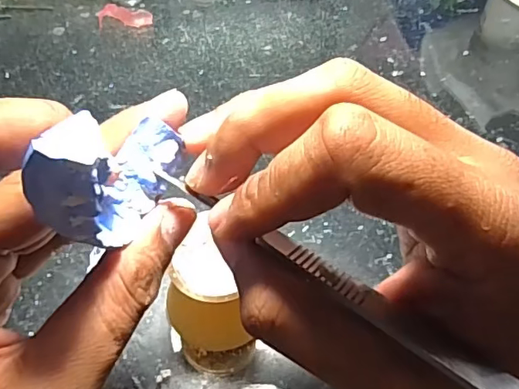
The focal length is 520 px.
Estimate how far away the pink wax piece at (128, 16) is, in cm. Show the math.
Edge pixels: (96, 15), (153, 17)
Real span ≈ 4.5 cm
Span in pixels = sqrt((153 - 96)^2 + (17 - 15)^2) = 57 px
Depth = focal length * real span / span in pixels = 520 * 4.5 / 57 = 41.1 cm
